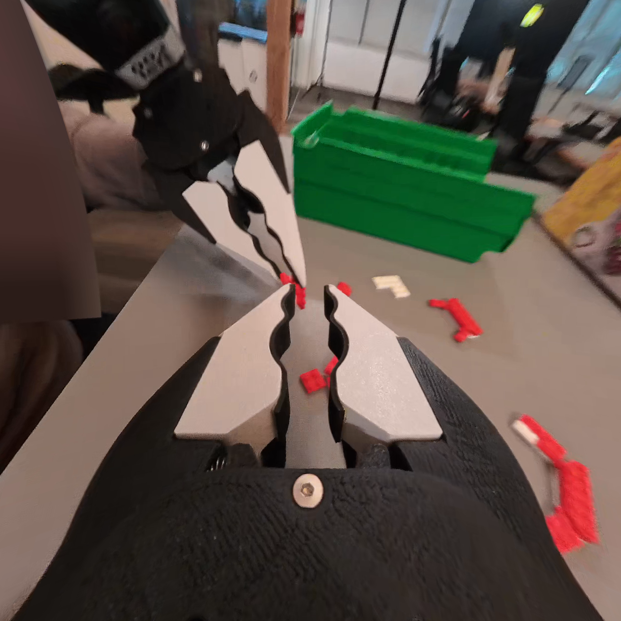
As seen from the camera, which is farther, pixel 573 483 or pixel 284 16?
pixel 284 16

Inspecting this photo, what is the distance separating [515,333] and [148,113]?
0.38 meters

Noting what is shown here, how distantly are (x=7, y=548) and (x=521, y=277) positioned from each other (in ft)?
1.70

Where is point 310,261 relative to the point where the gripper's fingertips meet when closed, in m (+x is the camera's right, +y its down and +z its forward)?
(0.000, -0.045, 0.158)

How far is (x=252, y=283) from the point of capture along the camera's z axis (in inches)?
10.77

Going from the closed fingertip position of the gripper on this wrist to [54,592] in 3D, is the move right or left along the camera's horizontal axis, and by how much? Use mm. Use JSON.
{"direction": "left", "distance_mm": 41}

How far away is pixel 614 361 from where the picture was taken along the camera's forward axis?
0.899 feet

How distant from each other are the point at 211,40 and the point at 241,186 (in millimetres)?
5142

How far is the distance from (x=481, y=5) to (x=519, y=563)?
6.53 metres

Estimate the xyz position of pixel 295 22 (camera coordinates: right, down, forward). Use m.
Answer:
(-0.126, -2.406, 2.176)

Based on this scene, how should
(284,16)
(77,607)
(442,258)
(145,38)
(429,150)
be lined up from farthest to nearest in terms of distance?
(284,16)
(429,150)
(442,258)
(145,38)
(77,607)

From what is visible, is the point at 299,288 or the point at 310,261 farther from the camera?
the point at 310,261

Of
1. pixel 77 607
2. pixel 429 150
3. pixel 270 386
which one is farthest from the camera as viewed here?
pixel 429 150

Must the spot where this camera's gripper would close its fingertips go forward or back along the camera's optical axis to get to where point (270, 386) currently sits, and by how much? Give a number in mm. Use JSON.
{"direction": "back", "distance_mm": 77}

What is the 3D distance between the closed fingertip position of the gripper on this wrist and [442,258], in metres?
0.28

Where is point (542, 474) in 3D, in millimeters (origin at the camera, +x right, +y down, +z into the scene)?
(166, 117, 186)

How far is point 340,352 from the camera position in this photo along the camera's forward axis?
0.338 feet

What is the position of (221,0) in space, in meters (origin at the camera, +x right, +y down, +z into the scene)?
(-1.214, -4.244, 3.563)

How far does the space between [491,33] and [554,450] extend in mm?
6462

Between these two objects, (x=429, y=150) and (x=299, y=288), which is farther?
(x=429, y=150)

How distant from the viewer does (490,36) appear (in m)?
4.09

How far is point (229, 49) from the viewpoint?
2935 mm

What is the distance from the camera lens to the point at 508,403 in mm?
222

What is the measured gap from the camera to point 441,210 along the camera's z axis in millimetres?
313

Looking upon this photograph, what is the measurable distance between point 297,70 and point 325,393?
637.9cm

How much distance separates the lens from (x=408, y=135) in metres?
0.43

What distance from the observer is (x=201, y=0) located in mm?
3484
